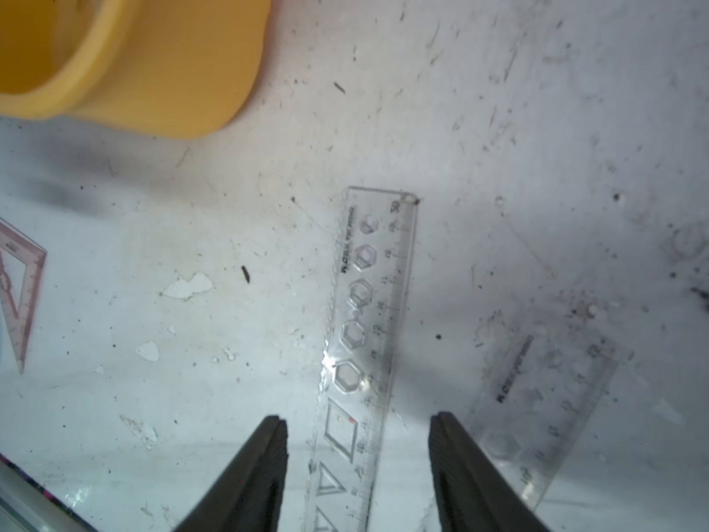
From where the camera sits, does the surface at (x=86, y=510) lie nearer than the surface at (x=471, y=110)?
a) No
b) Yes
a
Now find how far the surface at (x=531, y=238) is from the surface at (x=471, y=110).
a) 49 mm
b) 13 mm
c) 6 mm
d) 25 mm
a
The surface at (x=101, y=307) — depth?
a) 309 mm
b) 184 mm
b
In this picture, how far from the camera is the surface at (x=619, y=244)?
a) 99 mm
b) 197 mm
a
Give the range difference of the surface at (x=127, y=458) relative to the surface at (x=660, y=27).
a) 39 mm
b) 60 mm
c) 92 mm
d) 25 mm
c
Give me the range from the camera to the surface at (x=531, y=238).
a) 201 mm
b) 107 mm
b
